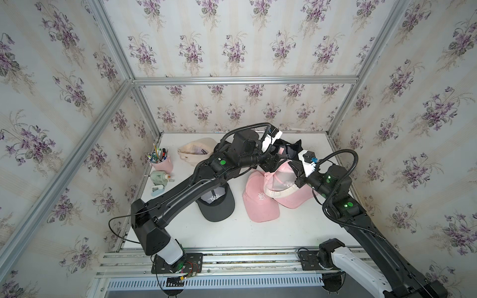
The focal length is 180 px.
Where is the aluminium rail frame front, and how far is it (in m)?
(253, 269), 0.741 m
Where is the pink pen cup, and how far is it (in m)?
(159, 159), 0.990 m
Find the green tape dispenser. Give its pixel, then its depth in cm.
(159, 178), 92.5 cm
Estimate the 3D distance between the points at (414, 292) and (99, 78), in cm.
120.0
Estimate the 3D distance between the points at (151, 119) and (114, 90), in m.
0.31
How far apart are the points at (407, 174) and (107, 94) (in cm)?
132.8
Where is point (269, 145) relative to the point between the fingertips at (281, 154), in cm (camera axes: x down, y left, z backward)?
-3.4, 4.5, -0.1
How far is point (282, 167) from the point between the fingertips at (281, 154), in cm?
9.9
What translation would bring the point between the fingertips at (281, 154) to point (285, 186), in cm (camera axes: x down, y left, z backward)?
14.6, -4.8, -13.6
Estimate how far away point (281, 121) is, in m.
1.24
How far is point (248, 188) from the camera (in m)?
0.91
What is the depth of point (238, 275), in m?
0.73
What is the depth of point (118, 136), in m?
0.90
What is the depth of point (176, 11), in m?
0.76
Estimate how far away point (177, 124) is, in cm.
122.2
